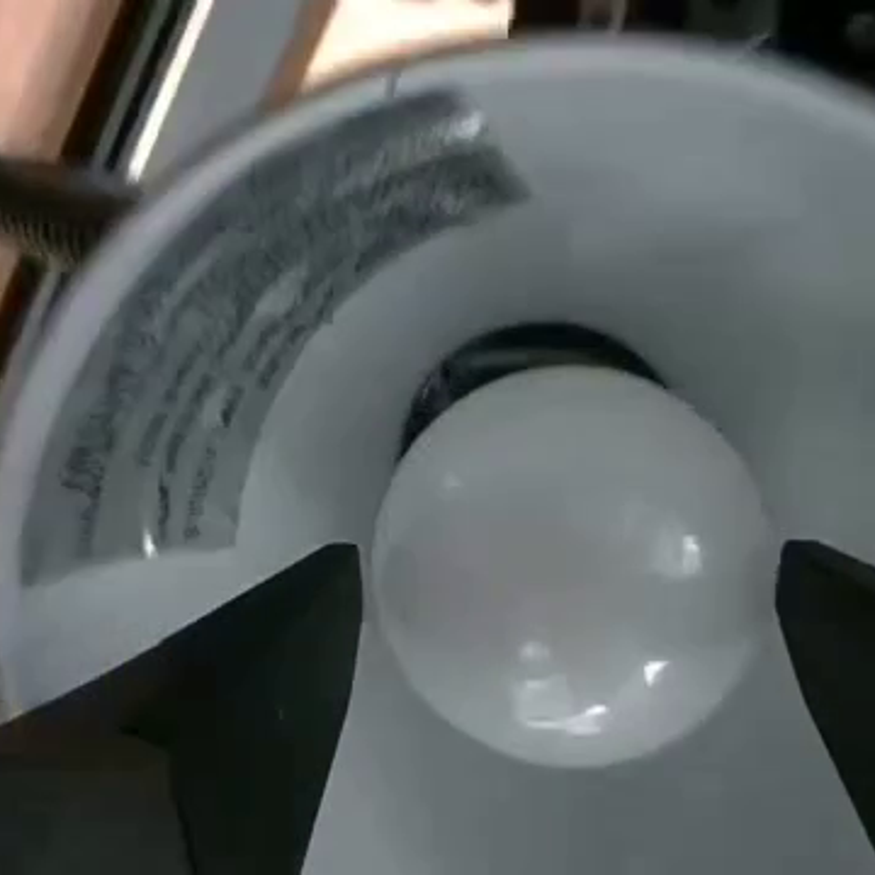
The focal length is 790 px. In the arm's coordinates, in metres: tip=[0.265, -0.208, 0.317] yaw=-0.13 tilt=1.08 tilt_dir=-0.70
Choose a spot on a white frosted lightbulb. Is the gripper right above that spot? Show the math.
White frosted lightbulb: at (560, 548)
Where the gripper would land: (578, 572)
Error right in the image ≈ -0.001 m
Error up in the image ≈ 0.004 m
Image right, in the arm's axes = (cos(yaw), sin(yaw)) = (cos(-0.13), sin(-0.13)) = (0.992, -0.130)
Image up, in the arm's axes = (-sin(yaw), cos(yaw)) = (0.130, 0.992)
Move = error right × image right + error up × image up = -0.001 × (0.992, -0.130) + 0.004 × (0.130, 0.992) = (0.000, 0.004) m
New position = tip + move = (0.265, -0.208) + (0.000, 0.004) = (0.265, -0.204) m
Distance to move = √(0.000² + 0.004²) = 0.004 m
Lined up (within 0.02 m)? 0.004 < 0.02, so yes
